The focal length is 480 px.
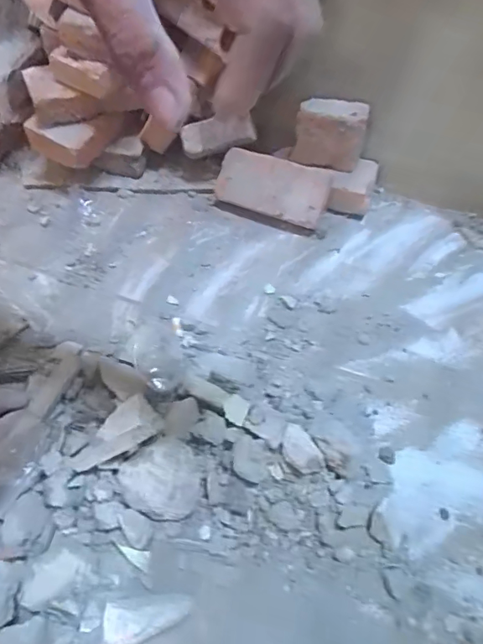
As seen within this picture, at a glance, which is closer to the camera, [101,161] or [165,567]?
[165,567]

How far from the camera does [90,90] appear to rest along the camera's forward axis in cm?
67.2

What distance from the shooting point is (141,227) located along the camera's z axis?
73.9 centimetres

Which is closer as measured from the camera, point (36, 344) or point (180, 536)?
point (180, 536)

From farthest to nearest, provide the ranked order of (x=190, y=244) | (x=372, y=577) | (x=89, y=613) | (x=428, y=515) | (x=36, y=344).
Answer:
(x=190, y=244), (x=36, y=344), (x=428, y=515), (x=372, y=577), (x=89, y=613)

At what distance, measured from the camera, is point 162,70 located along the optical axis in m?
0.17

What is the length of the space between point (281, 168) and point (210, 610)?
1.904 feet

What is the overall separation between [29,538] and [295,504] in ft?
0.82

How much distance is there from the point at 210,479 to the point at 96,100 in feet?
1.78

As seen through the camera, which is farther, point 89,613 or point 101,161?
point 101,161

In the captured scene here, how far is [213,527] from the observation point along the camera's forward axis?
460 mm

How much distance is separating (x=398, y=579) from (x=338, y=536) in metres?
0.07

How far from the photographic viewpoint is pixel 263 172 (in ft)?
2.41

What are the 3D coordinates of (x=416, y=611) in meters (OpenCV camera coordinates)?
(0.161, 0.266, 0.438)

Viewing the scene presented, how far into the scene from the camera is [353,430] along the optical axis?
54.6 cm

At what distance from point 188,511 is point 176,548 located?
0.122 feet

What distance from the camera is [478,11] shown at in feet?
2.00

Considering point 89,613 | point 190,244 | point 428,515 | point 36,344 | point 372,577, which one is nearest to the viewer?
point 89,613

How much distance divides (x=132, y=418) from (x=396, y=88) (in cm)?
62.7

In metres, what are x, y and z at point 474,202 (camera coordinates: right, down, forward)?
(0.378, -0.194, 0.774)

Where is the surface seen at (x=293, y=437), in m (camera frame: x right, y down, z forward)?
(0.051, 0.114, 0.473)

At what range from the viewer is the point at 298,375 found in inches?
22.82

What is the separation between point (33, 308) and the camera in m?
0.64
